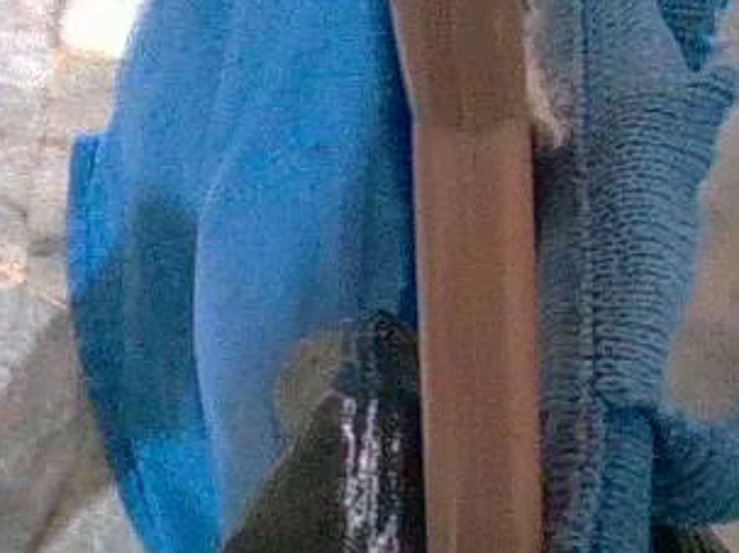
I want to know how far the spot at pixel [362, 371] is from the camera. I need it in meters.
Approx. 0.073 m
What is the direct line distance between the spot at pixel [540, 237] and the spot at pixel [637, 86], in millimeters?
Approx. 19 mm
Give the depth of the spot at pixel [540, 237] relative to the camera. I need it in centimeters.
Approx. 7.6 cm
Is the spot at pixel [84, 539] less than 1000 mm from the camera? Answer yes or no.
Yes
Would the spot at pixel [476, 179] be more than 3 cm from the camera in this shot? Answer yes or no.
Yes
